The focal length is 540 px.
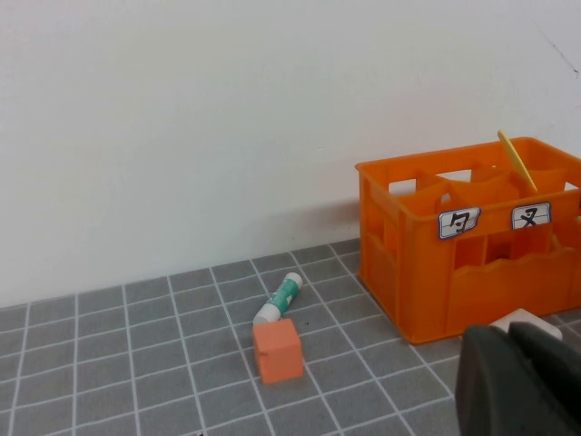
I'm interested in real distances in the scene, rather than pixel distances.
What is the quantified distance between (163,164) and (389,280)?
275mm

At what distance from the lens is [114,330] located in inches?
22.38

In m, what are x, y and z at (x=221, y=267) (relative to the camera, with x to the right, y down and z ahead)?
(-0.085, 0.057, 0.663)

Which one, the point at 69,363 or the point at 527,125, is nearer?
the point at 69,363

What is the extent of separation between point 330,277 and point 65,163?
0.31m

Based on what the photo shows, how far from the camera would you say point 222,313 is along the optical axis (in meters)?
0.58

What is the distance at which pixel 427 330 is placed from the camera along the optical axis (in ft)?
1.63

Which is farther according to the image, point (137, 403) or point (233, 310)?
point (233, 310)

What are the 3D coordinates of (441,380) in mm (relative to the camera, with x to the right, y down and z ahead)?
(127, 135, 464)

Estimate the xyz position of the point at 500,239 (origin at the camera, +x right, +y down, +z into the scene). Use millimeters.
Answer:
(195, 17, 510)

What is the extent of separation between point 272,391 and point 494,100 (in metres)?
0.45

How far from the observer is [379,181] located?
0.57 meters

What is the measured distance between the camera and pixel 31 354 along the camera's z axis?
21.44 inches

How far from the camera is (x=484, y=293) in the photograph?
0.49 meters

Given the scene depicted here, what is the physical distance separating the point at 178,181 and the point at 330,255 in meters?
0.20

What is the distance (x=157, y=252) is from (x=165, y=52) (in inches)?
9.11

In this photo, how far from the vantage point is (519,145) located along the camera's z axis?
603 mm

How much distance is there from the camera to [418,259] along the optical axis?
1.520ft

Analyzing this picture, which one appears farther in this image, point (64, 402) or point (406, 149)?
point (406, 149)

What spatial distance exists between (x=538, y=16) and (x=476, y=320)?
0.38 m

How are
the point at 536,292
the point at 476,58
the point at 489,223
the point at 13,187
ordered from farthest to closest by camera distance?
the point at 476,58, the point at 13,187, the point at 536,292, the point at 489,223

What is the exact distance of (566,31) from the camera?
0.66 metres

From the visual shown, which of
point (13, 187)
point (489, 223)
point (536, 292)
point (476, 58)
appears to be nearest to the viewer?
point (489, 223)
